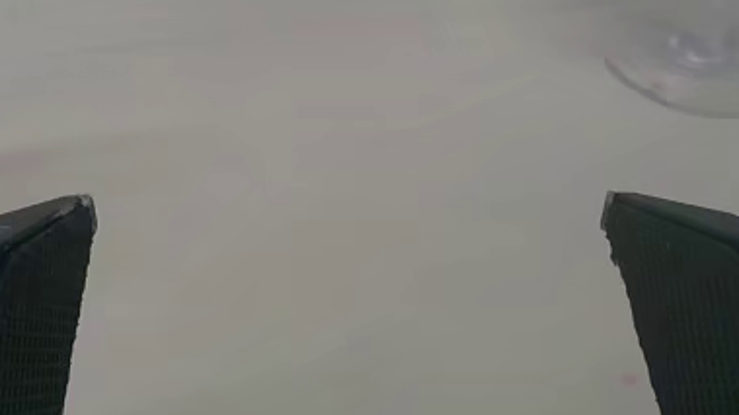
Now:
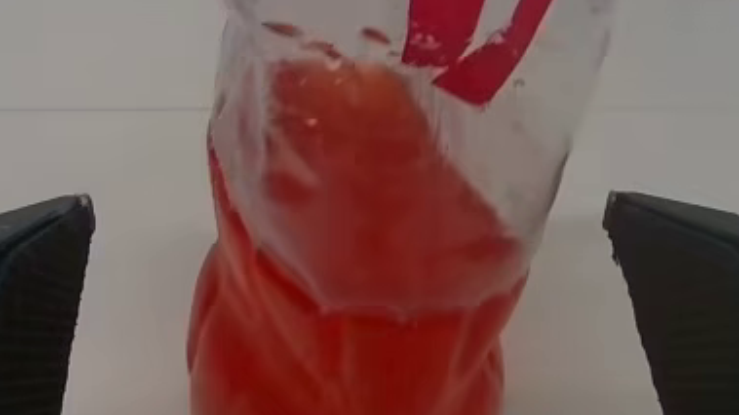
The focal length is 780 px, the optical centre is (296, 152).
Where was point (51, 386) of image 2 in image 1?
on the gripper
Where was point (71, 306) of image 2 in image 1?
on the gripper
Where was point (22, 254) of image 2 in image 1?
on the gripper
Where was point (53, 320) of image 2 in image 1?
on the gripper
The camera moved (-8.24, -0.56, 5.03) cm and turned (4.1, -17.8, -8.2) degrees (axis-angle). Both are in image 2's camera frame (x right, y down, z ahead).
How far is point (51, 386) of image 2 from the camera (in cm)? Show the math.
Same point in image 1: it moves with the camera, so can't triangulate
Estimated depth ≈ 8.5 cm
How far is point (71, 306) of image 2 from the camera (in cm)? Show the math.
Same point in image 1: it moves with the camera, so can't triangulate
Estimated depth ≈ 9.6 cm
